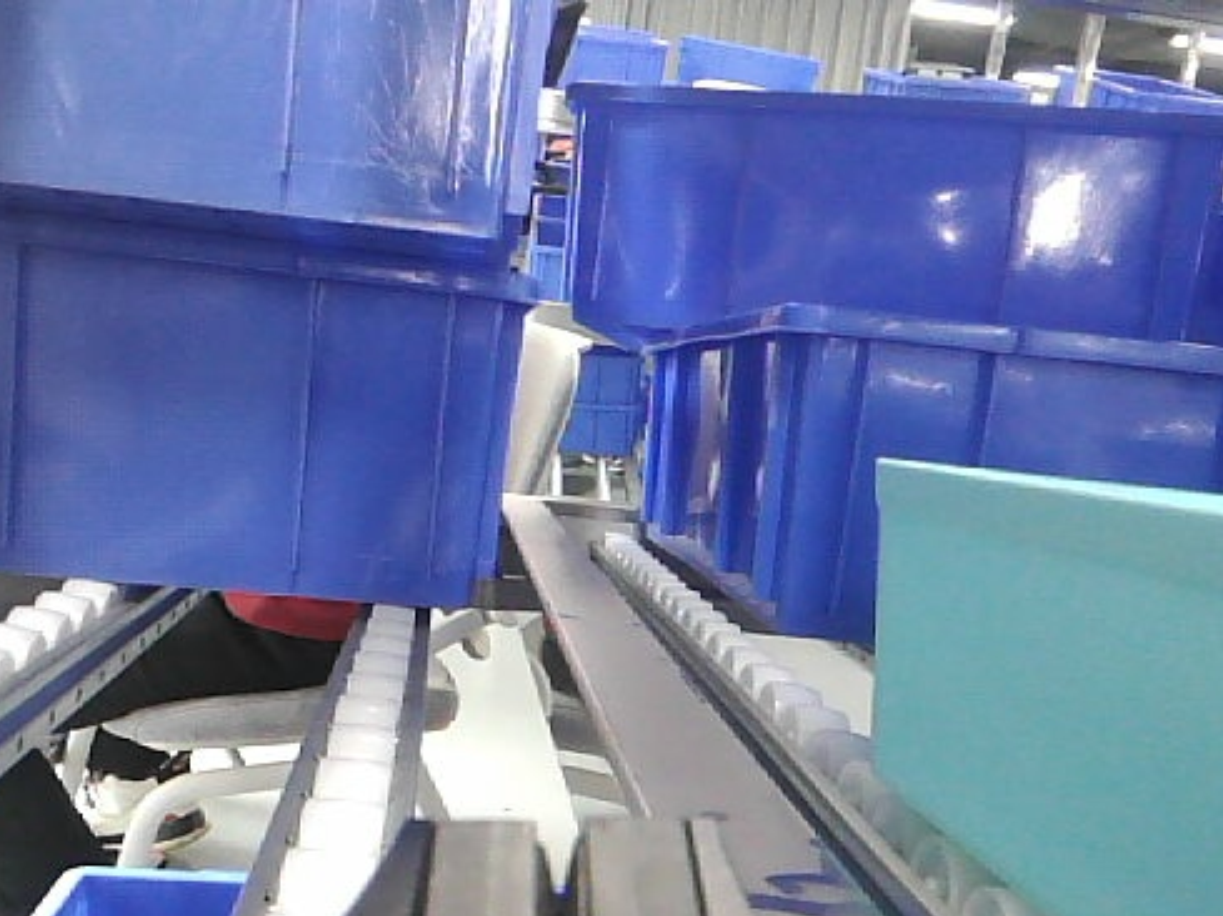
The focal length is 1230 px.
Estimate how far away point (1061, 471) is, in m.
0.648
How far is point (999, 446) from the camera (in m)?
0.644
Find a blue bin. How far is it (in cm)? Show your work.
Pixel: (56, 394)
Edges: (117, 578), (154, 227)
Apparent size = sqrt((154 - 117)^2 + (578 - 227)^2) = 353 px
Actual size ≈ 16.9 cm
Depth = focal length * actual size / apparent size = 1230 * 16.9 / 353 = 58.9 cm
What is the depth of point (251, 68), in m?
0.507
